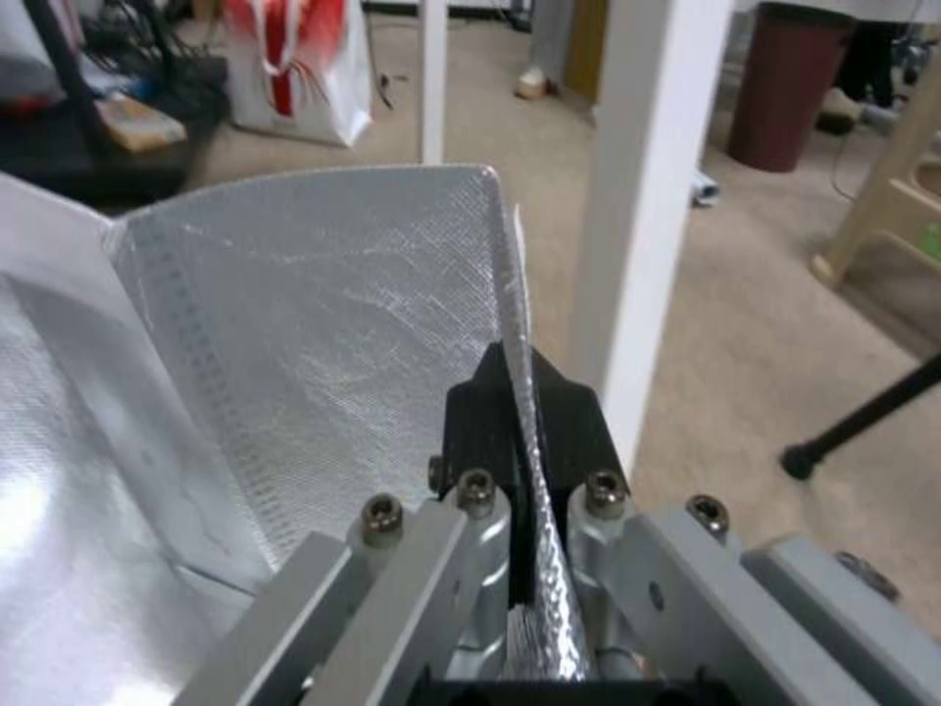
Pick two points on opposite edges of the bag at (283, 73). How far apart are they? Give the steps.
Actual span ≈ 31.7 cm
Opposite edges: (228, 73), (369, 73)
Span in the image = 369 − 228 = 141 px
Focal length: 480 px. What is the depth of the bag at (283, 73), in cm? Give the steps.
Distance from the camera = focal length × actual span / span in the image = 480 × 31.7 / 141 = 107.9 cm
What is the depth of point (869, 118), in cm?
169.9
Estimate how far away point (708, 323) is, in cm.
72.7
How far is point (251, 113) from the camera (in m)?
1.10
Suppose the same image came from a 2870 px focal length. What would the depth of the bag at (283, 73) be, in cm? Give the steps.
Distance from the camera = focal length × actual span / span in the image = 2870 × 31.7 / 141 = 645.2 cm
